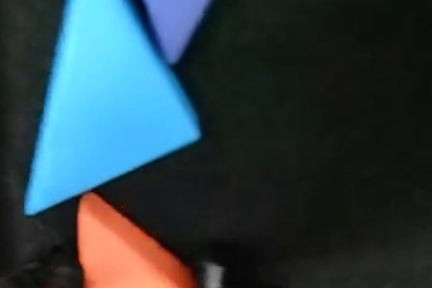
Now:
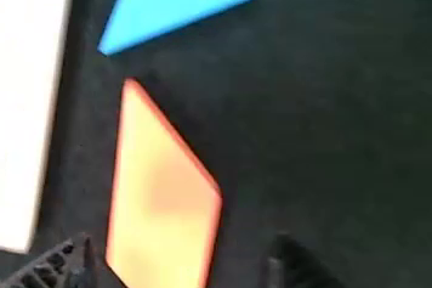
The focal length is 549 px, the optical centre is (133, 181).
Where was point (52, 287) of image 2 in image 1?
on the gripper
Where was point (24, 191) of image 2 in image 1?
out of view
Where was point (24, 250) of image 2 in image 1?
out of view
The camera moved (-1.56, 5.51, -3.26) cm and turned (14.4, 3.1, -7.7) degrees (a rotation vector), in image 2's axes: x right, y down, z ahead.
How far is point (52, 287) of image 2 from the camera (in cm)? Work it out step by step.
Same point in image 1: it moves with the camera, so can't triangulate
Estimated depth ≈ 11.2 cm
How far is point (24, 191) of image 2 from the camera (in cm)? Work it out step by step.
Same point in image 1: out of view, so can't triangulate
Estimated depth ≈ 14.0 cm
